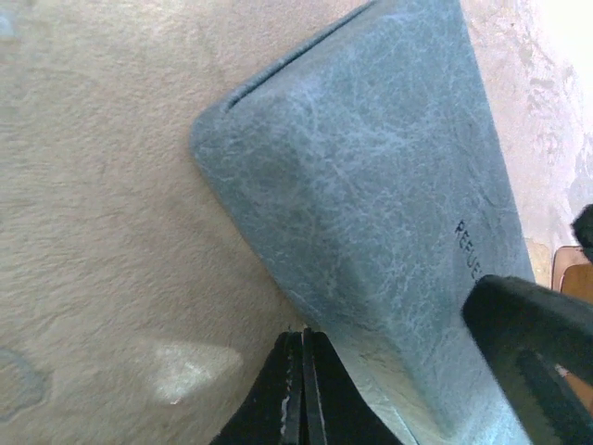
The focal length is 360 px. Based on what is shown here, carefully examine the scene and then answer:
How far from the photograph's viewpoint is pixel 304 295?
81mm

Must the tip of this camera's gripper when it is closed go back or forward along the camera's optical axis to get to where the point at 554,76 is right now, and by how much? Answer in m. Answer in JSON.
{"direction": "forward", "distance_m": 0.131}

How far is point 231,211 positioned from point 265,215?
0.014 m

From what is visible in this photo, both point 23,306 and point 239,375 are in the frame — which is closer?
point 23,306

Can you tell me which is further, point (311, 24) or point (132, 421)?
point (311, 24)

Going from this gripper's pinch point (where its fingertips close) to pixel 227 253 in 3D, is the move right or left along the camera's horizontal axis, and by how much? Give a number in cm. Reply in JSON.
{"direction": "left", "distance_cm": 1.8}

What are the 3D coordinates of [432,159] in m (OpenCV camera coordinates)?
(0.028, -0.013, 0.075)

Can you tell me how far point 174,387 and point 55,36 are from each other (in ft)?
0.233

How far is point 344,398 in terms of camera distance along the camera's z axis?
0.196 ft

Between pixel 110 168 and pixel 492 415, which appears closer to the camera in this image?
pixel 110 168

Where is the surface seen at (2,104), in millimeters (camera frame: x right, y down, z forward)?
(-47, -19, 57)

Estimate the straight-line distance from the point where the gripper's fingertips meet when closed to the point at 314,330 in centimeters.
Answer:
0.6

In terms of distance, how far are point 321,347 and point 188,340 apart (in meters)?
0.029

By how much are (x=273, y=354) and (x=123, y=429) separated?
0.108 feet

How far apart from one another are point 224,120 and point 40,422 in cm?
6.1

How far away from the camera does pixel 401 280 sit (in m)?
0.070

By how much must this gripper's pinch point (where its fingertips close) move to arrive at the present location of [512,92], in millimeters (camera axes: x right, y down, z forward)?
(110, -102, 91)

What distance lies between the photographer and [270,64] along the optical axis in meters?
0.084

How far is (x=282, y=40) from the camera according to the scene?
9.1cm

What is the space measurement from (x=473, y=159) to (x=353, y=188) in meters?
0.044

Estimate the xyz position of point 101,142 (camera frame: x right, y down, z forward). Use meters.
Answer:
(-0.036, -0.015, 0.066)

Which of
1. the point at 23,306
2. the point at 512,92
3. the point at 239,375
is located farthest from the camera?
the point at 512,92

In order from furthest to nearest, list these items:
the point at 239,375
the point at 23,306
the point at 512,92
the point at 512,92
the point at 239,375
the point at 23,306

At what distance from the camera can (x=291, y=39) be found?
9.3 centimetres

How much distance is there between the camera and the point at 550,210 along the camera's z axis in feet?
0.772

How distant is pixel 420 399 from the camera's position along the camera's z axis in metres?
0.081

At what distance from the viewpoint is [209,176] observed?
7.3 cm
